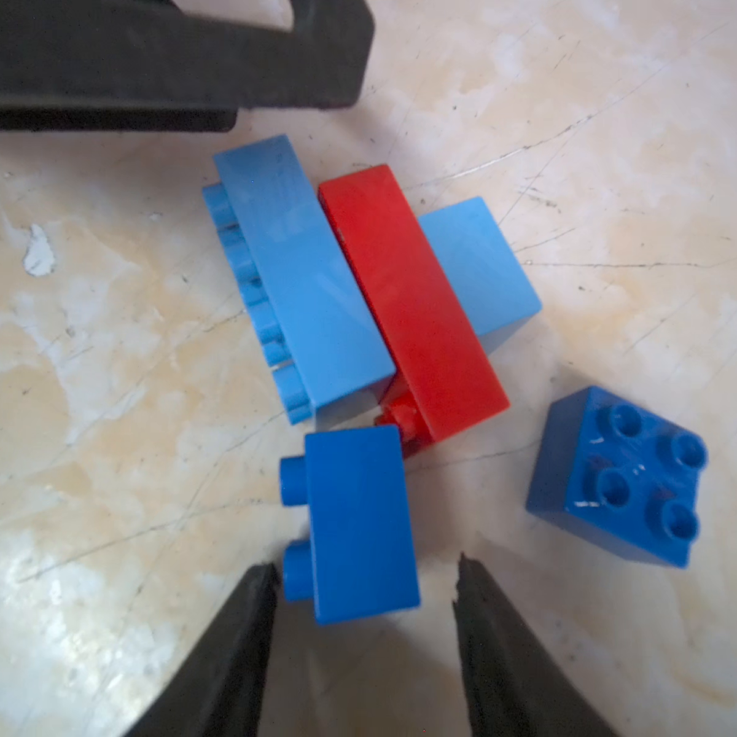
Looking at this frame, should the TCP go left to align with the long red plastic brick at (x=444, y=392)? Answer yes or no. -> No
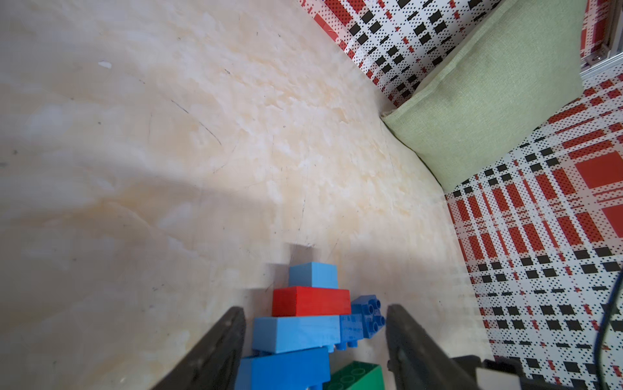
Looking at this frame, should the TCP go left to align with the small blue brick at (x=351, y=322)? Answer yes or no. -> No
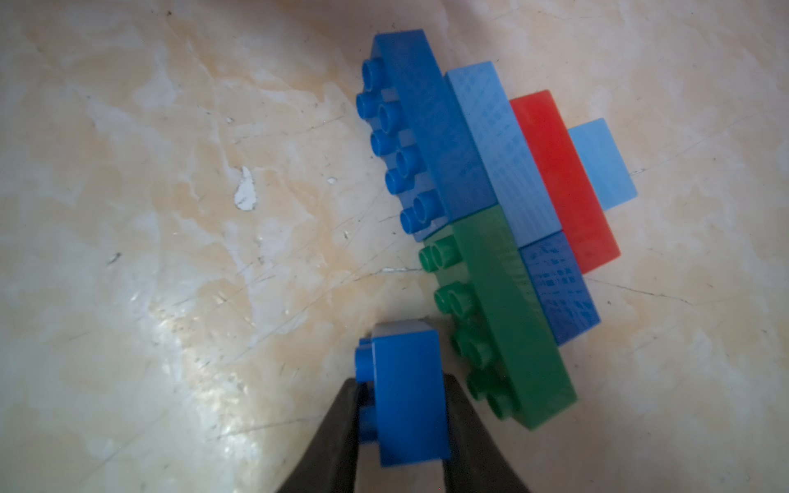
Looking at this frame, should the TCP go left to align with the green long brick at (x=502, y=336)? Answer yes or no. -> No
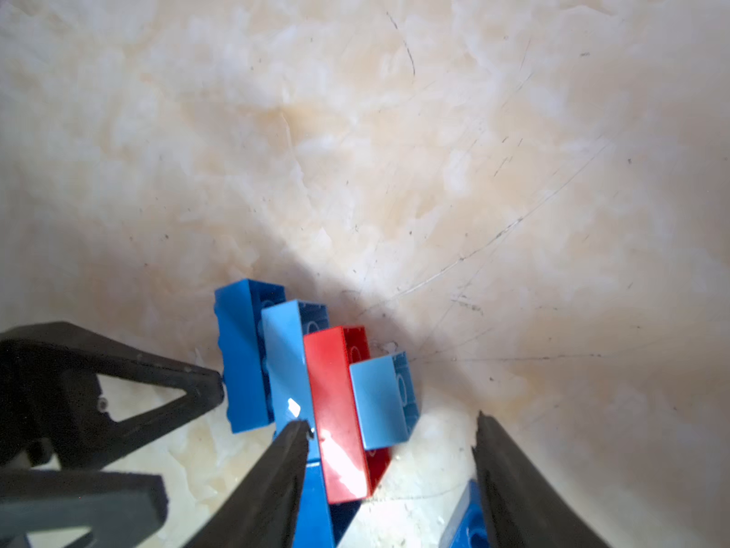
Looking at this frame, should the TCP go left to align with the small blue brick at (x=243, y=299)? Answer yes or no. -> Yes
